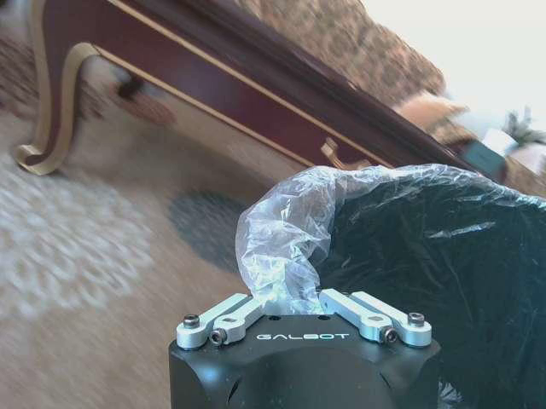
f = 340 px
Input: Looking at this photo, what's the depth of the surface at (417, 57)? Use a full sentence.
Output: Measured from the camera, the surface at (417, 57) is 241 cm away.
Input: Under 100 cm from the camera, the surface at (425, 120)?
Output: No
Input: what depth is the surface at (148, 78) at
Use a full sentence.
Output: The photo places the surface at (148, 78) at a depth of 65 cm.
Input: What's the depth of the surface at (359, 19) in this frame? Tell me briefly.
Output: The surface at (359, 19) sits 226 cm from the camera.
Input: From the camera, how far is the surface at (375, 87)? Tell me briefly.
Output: The surface at (375, 87) is at a depth of 241 cm.
